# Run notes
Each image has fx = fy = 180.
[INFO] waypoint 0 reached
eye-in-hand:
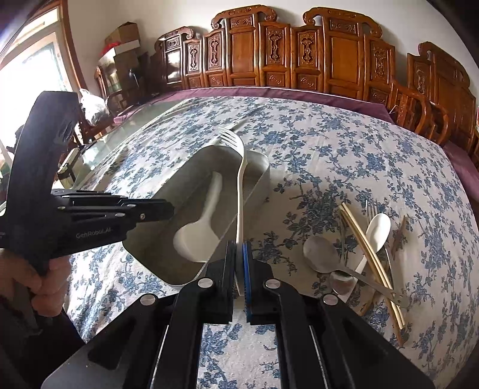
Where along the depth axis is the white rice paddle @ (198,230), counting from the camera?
approximately 23.5 cm

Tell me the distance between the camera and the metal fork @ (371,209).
approximately 23.1 cm

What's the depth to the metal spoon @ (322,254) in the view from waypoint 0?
approximately 20.1 cm

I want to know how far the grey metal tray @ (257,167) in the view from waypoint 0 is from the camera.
approximately 27.6 cm

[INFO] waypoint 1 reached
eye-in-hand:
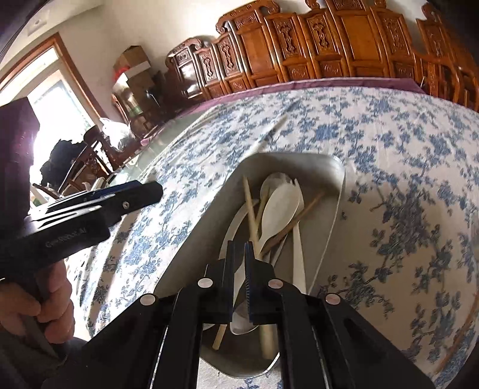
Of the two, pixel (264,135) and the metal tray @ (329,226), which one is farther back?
pixel (264,135)

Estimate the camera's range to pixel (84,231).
approximately 7.0 cm

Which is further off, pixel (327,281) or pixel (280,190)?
pixel (280,190)

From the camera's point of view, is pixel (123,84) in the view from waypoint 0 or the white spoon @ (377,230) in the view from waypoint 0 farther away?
pixel (123,84) in the view from waypoint 0

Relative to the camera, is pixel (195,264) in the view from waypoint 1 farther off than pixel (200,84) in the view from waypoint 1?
no

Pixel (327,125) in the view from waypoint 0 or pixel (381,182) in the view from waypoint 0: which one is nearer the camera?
pixel (381,182) in the view from waypoint 0

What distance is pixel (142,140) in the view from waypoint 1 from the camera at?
approximately 143.0 cm

